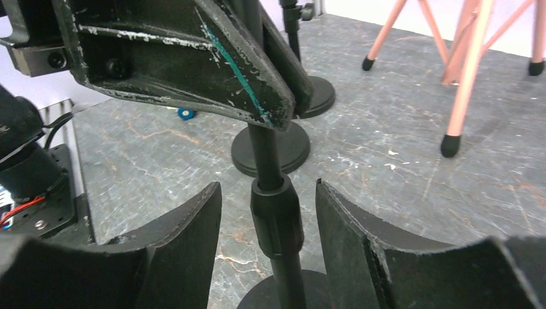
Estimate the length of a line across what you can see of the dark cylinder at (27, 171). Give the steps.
Actual span ≈ 6.0 cm
Edge pixels: (16, 155), (42, 193)
Span in pixels = √((42 − 16)² + (193 − 155)²) = 46 px
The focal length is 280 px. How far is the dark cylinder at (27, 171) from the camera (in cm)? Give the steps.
Depth = focal length × actual span / span in pixels = 280 × 6.0 / 46 = 36.5 cm
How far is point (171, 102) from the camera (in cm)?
10.5
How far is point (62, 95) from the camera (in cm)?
60.8
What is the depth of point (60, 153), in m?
0.45
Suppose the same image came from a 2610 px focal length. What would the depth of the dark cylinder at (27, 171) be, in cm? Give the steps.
Depth = focal length × actual span / span in pixels = 2610 × 6.0 / 46 = 340.4 cm
